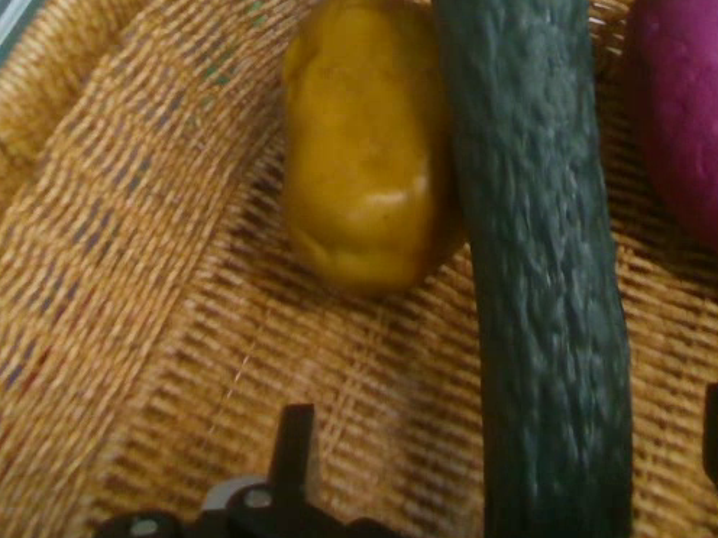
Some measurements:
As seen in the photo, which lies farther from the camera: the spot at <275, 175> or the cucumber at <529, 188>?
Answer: spot at <275, 175>
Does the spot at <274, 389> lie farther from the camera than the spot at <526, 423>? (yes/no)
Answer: yes
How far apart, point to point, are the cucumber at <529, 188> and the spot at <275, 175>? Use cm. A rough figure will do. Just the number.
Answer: 11
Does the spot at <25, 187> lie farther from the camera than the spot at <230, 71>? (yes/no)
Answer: no
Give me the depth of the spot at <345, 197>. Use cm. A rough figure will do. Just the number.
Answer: 22
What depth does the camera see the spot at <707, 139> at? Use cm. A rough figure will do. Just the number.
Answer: 24
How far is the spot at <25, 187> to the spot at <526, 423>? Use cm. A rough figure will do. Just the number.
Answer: 15
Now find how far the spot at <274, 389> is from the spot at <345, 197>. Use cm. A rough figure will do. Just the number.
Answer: 7
